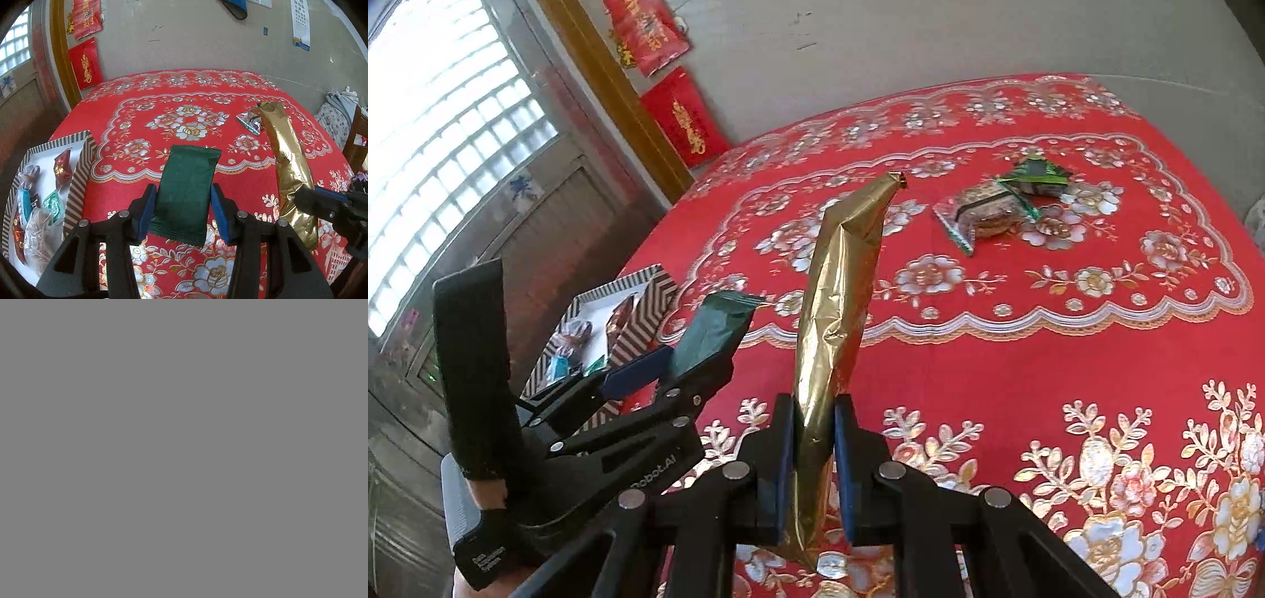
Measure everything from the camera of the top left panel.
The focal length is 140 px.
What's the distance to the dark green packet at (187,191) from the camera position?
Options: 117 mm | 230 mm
117 mm

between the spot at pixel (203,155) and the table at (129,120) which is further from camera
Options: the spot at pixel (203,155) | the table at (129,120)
the table at (129,120)

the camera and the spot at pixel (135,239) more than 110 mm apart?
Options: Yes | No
No

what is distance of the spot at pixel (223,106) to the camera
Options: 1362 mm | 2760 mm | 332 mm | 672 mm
332 mm

